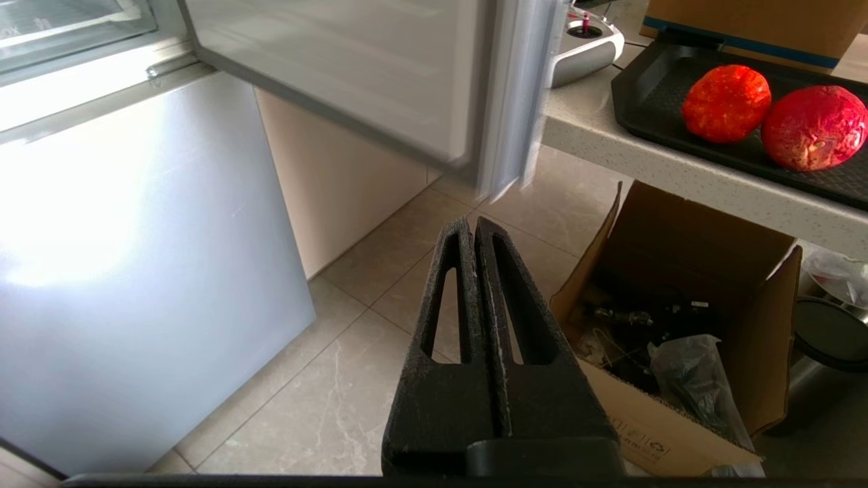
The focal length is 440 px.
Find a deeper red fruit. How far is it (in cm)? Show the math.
Location: (727, 102)
Edge pixels: (692, 86), (762, 121)
Span in the image = sqrt((762 - 692)^2 + (121 - 86)^2) = 78 px
Actual span ≈ 7.6 cm
Depth = focal length * actual span / span in the image = 440 * 7.6 / 78 = 42.9 cm
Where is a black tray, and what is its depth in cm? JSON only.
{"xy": [652, 83], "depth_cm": 57.1}
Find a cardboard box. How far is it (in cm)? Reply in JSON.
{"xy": [673, 242], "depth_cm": 119.0}
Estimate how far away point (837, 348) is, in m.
1.06
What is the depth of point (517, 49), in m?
0.38
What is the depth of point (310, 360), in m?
1.21
